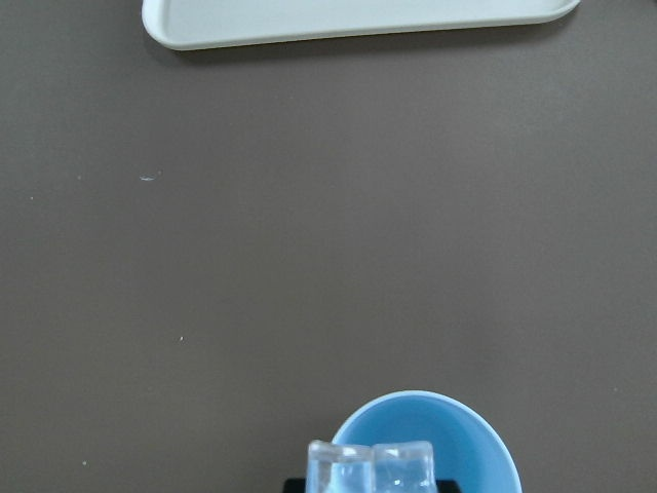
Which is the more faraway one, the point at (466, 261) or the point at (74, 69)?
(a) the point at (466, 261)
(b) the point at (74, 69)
b

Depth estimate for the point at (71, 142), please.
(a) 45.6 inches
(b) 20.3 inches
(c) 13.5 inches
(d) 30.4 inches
c

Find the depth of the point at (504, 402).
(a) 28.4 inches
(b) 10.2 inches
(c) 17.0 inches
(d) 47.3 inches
b

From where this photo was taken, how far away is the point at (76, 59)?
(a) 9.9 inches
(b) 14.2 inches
b

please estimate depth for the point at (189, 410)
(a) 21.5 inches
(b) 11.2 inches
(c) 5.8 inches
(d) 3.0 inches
b

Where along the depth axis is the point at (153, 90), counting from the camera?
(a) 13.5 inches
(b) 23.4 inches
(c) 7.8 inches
a

